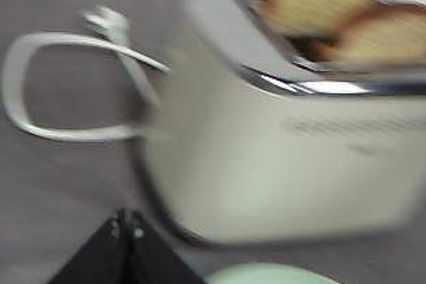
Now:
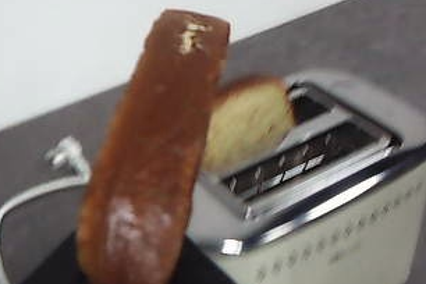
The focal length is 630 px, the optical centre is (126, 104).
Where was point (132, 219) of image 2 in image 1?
moved
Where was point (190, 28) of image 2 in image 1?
moved
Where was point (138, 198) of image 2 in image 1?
moved
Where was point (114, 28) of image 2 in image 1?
out of view
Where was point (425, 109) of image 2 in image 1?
out of view
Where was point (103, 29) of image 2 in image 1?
out of view
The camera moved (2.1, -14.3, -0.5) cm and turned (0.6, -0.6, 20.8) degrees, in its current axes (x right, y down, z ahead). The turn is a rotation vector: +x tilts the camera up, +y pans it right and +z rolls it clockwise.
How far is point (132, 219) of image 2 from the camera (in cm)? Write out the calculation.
In image 1: it moved, so can't triangulate
Depth ≈ 9.4 cm
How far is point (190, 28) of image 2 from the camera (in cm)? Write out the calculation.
In image 1: it moved, so can't triangulate
Depth ≈ 12.0 cm
